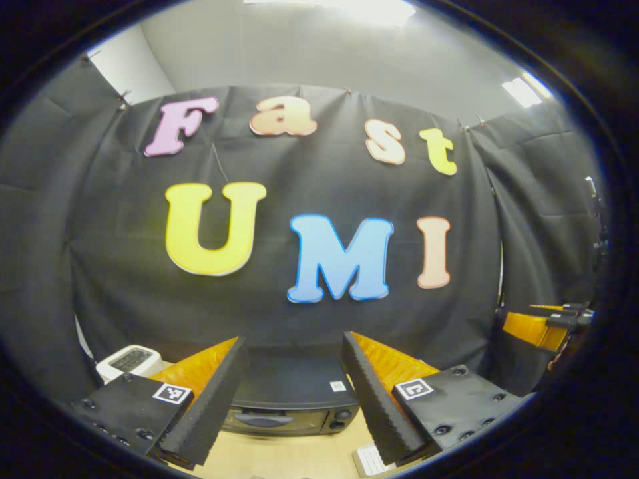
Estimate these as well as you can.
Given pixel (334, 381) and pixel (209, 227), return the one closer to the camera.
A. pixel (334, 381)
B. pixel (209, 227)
A.

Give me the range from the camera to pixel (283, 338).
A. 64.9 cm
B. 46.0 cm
A.

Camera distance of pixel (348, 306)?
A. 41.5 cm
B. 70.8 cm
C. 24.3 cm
B.

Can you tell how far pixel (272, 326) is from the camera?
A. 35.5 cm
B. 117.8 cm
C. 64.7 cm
C.

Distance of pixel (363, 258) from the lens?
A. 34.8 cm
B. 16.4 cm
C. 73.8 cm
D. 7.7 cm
C.

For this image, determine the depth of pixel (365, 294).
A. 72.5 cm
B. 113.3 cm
A.

